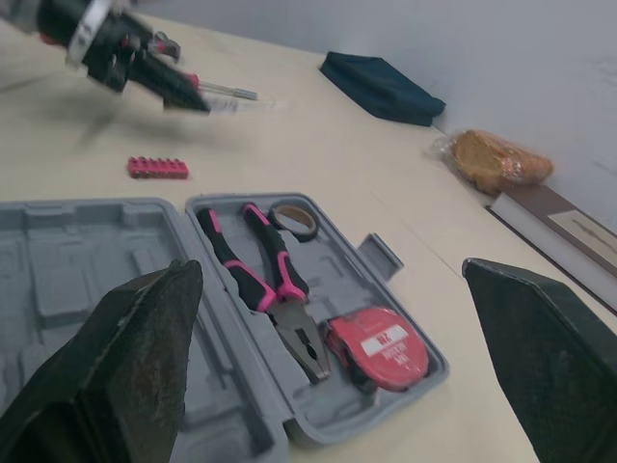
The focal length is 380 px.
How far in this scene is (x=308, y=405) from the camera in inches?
8.10

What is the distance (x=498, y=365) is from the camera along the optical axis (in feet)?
0.28

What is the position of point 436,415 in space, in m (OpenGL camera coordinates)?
(0.082, -0.120, -0.244)

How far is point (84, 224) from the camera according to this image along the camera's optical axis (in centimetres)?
24.5

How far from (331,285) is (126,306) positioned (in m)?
0.22

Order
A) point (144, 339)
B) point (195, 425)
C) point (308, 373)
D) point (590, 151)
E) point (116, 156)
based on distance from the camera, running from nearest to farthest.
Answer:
point (144, 339) → point (195, 425) → point (308, 373) → point (116, 156) → point (590, 151)

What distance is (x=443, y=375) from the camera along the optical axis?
240mm

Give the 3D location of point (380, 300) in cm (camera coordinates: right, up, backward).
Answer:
(5.3, -5.3, -28.5)

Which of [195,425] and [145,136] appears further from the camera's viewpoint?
[145,136]

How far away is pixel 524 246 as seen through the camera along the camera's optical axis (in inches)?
20.00

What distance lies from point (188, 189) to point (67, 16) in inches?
6.02

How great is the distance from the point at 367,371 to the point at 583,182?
0.61 m

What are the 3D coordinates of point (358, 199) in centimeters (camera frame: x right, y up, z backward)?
(5.6, 3.4, -43.4)

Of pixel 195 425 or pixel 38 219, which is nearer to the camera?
pixel 195 425

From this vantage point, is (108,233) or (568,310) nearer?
(568,310)

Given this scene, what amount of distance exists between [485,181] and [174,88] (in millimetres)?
462

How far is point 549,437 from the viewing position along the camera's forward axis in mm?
67

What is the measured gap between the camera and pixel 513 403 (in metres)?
0.08

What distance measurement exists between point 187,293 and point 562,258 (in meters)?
0.53

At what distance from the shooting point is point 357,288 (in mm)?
287

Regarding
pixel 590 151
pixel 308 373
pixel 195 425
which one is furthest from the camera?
pixel 590 151

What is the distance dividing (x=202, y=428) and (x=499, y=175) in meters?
0.53

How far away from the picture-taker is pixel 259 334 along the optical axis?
0.722ft
